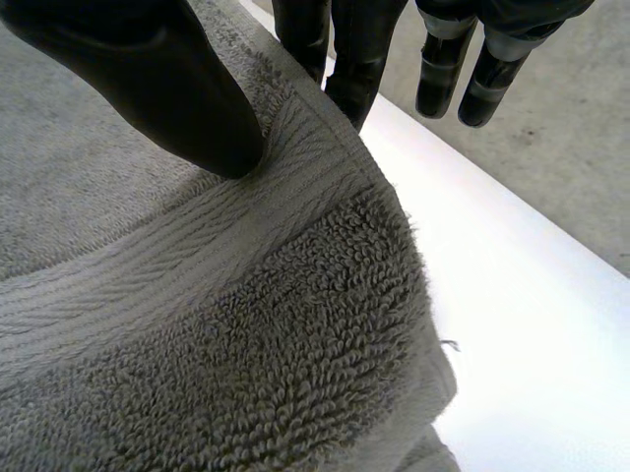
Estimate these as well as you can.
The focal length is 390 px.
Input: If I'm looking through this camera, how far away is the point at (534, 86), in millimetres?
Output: 519 millimetres
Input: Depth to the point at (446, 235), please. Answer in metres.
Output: 0.363 metres
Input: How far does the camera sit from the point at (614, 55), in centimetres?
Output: 45.8 centimetres
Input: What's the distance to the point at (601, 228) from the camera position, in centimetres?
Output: 49.9 centimetres
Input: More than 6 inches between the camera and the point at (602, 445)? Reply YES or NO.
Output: YES
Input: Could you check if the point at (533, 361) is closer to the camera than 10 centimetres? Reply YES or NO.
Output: NO
